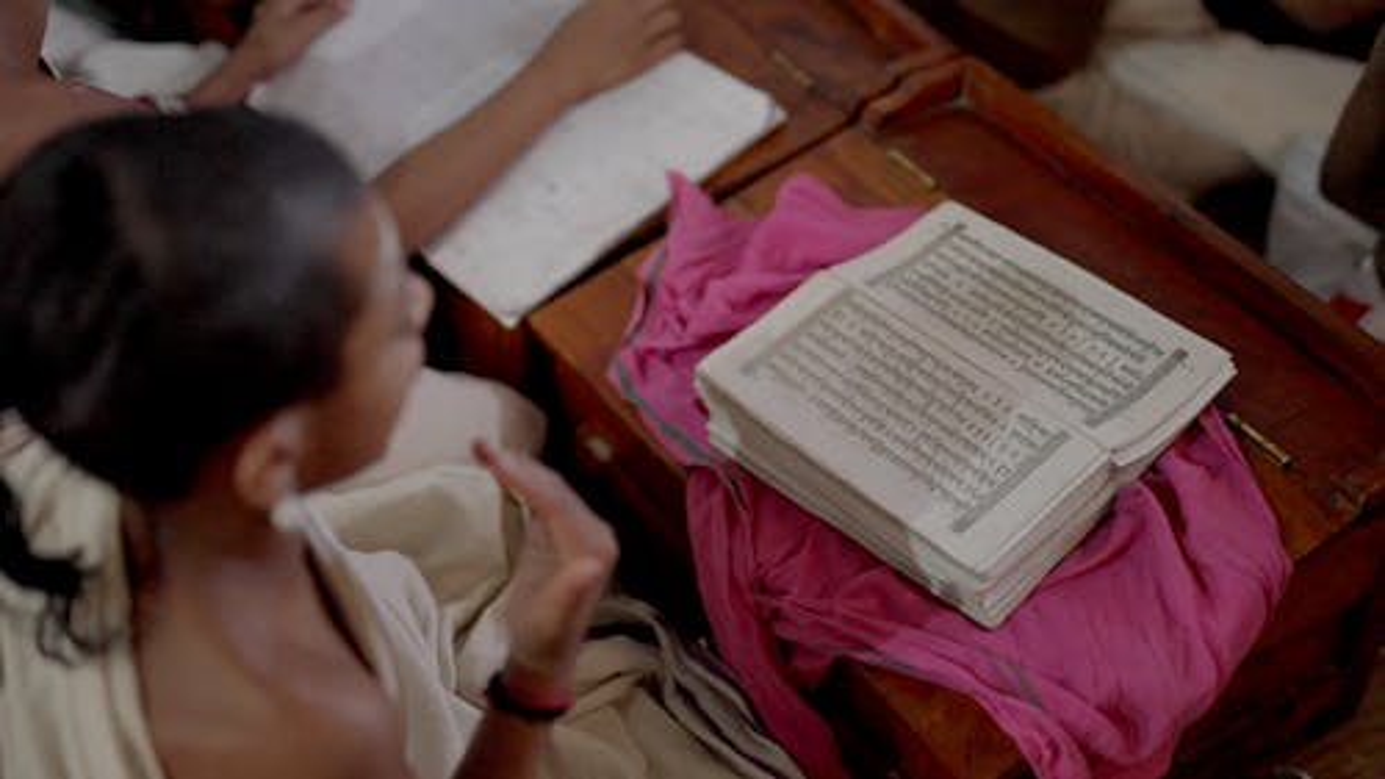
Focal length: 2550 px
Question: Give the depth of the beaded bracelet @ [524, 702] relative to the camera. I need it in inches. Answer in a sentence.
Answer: The distance from the camera to the beaded bracelet @ [524, 702] is 55.1 inches.

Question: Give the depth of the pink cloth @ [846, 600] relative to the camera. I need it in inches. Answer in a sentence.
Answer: The distance from the camera to the pink cloth @ [846, 600] is 62.7 inches.

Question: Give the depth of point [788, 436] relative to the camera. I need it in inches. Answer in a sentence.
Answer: The distance from the camera to point [788, 436] is 63.1 inches.

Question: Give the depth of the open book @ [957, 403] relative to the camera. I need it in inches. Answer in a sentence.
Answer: The distance from the camera to the open book @ [957, 403] is 64.0 inches.

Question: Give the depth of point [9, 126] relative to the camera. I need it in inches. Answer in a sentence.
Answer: The distance from the camera to point [9, 126] is 63.6 inches.

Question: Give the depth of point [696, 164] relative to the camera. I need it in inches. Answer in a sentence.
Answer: The distance from the camera to point [696, 164] is 73.1 inches.

